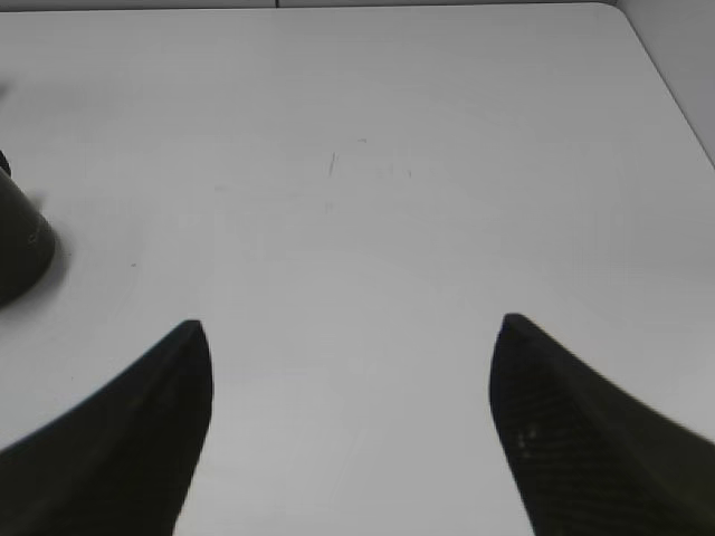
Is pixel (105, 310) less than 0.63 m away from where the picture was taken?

Yes

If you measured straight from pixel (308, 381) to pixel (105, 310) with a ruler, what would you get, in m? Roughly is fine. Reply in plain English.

Approximately 0.15 m.

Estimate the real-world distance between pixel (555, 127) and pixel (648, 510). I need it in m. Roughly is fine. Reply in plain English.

Approximately 0.47 m.

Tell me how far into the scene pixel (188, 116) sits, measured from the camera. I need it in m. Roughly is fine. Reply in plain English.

Around 0.51 m.

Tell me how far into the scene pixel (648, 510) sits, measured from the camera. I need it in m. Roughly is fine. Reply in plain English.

Roughly 0.06 m.

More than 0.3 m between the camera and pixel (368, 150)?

Yes

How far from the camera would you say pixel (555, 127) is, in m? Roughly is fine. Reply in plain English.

About 0.49 m from the camera.

